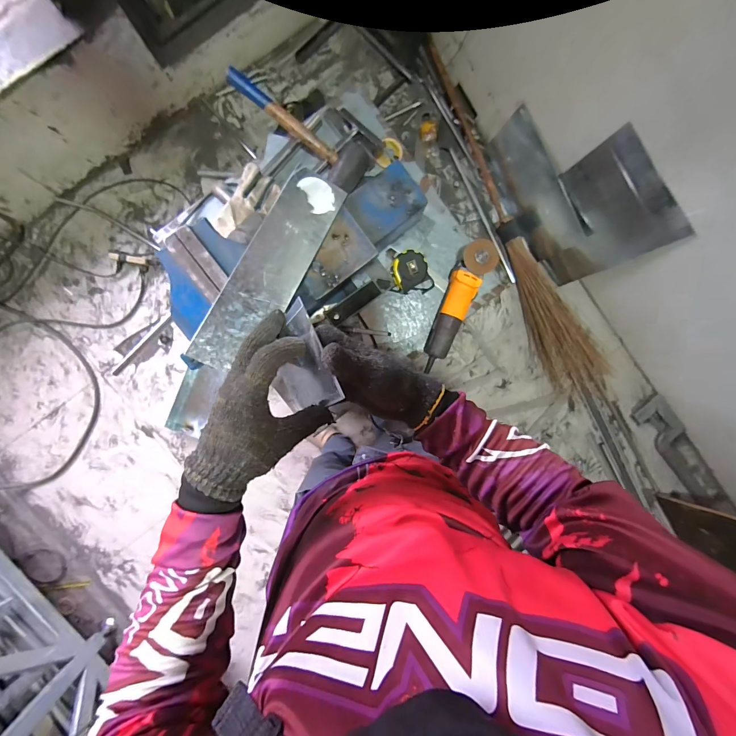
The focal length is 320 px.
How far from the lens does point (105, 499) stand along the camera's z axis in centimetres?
127.8

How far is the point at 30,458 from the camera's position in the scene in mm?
1246

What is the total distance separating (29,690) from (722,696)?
5.972 feet

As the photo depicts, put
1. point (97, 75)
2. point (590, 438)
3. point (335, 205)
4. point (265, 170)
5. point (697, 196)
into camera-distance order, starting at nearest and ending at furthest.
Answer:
point (335, 205) < point (265, 170) < point (697, 196) < point (97, 75) < point (590, 438)

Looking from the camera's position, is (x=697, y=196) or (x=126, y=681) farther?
(x=697, y=196)

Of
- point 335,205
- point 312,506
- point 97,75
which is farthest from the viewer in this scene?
point 97,75

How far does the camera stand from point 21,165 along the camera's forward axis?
40.49 inches

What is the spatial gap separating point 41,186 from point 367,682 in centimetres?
166.9

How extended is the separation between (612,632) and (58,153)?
1.675 m

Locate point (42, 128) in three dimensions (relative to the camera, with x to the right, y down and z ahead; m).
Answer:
(-0.981, -0.721, 0.976)

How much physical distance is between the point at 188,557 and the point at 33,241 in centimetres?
155.4

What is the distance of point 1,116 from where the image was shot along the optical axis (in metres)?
0.891

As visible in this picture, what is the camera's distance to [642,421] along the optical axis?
141.0 cm

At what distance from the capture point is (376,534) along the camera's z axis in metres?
0.305

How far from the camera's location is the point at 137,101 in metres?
1.083

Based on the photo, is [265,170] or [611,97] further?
[611,97]

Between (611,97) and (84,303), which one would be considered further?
(84,303)

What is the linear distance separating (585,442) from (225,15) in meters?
2.033

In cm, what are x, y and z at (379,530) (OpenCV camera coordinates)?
(1.1, 15.4, 30.7)

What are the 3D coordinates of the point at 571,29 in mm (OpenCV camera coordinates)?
(543, -904, 864)

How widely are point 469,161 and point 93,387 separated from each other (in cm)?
171.3

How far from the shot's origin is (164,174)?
1.223 m

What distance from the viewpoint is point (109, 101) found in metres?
1.030
